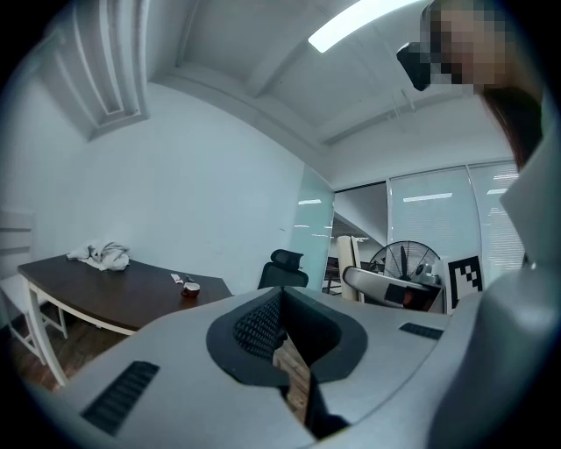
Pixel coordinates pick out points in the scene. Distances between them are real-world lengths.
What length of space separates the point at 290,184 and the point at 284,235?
798 mm

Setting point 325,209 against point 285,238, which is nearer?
point 285,238

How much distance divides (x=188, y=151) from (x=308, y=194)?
5.995 ft

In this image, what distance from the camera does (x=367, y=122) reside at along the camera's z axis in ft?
7.465

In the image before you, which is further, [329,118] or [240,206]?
[329,118]

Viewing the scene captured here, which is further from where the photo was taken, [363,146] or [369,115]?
[363,146]

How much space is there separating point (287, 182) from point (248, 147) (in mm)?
767

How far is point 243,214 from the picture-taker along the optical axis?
151.6 cm

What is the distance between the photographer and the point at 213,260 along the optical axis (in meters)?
1.269

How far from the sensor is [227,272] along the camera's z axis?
1.346 m

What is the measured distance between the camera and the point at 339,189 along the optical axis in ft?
8.727

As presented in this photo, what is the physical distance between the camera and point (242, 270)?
4.775ft

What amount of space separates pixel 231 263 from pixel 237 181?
0.960 m

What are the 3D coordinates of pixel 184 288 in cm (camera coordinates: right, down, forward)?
(-64.4, 42.2, 70.6)

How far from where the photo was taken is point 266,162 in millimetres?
1767

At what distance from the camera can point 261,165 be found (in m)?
1.720

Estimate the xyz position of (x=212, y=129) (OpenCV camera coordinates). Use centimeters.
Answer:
(-86.3, -117.6, 132.0)

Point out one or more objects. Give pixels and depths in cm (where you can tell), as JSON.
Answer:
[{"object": "chair", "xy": [282, 267], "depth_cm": 136.0}, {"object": "fan", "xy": [405, 260]}]
